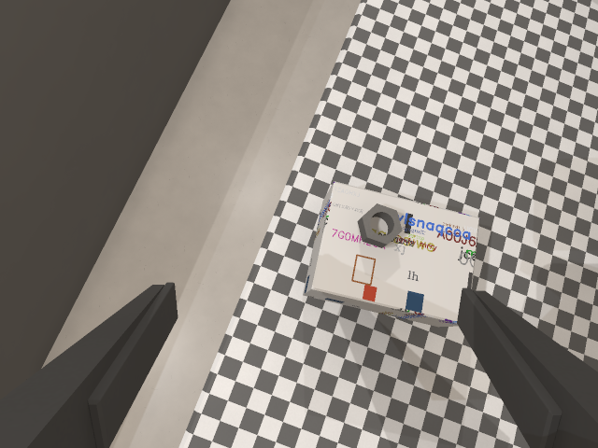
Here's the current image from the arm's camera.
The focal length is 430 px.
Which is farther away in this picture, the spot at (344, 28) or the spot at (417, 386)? the spot at (344, 28)
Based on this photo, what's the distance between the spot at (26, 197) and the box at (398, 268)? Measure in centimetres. roughly 50.6 centimeters
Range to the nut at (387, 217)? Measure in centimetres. roughly 19.1 centimeters
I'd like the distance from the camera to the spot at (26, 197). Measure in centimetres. roughly 52.6 centimeters
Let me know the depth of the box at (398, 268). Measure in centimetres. roughly 19.0 centimeters
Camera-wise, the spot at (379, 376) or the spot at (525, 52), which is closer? the spot at (379, 376)
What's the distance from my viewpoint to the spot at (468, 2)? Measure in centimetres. roughly 27.2 centimeters
